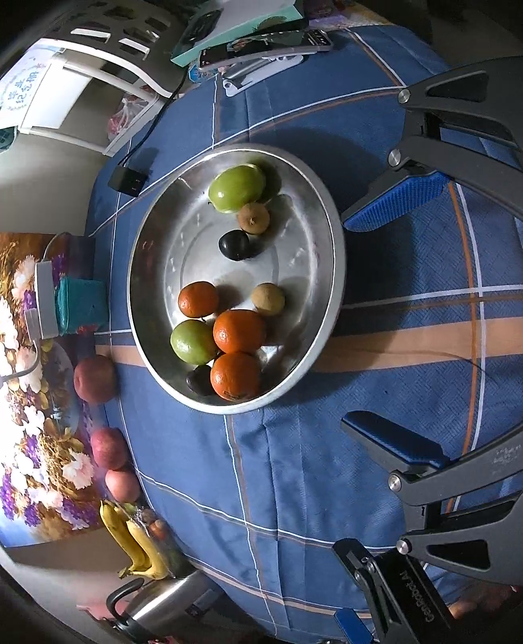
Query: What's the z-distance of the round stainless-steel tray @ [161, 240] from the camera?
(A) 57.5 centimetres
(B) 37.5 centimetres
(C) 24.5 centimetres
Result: C
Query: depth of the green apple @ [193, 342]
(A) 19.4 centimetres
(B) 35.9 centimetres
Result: A
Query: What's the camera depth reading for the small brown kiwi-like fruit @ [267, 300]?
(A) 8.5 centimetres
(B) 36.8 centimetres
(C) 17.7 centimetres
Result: C
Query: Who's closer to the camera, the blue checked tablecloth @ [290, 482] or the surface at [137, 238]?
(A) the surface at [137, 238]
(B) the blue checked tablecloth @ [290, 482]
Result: B
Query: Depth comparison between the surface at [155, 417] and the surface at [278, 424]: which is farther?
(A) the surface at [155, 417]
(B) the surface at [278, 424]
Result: A
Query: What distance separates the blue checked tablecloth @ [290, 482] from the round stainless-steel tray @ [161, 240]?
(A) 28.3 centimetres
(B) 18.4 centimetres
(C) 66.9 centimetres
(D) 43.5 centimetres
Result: A
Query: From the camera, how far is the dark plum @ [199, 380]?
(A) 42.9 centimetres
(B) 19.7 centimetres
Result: B
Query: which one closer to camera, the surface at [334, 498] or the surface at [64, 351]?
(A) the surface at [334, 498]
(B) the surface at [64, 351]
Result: A
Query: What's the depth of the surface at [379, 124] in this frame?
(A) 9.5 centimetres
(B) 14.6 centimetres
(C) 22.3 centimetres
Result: B
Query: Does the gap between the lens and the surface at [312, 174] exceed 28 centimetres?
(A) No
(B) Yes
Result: A
